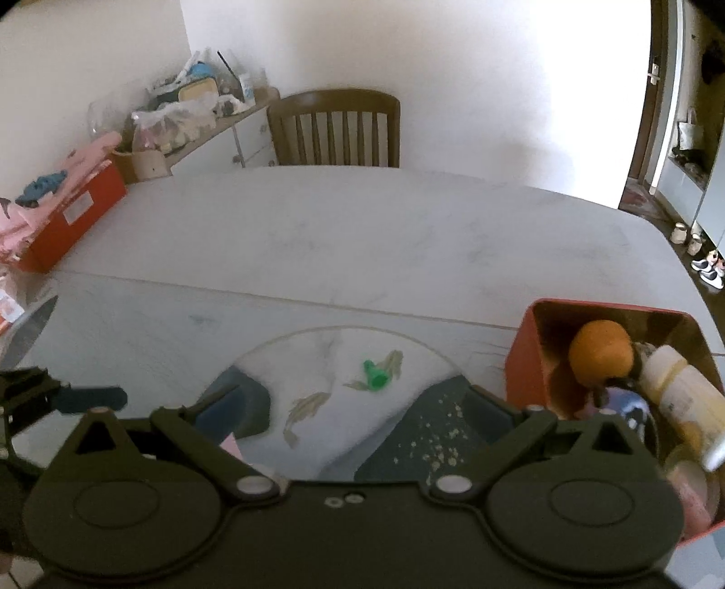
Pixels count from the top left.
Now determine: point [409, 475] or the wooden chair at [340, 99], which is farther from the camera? Probably the wooden chair at [340, 99].
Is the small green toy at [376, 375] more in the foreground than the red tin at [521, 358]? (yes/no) No
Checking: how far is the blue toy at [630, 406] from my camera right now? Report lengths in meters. 0.152 meters or so.
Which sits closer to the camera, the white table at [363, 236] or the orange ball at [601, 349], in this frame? The orange ball, I think.
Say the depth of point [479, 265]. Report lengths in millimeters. The depth is 335 millimeters.
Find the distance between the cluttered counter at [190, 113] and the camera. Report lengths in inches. 27.3 inches.
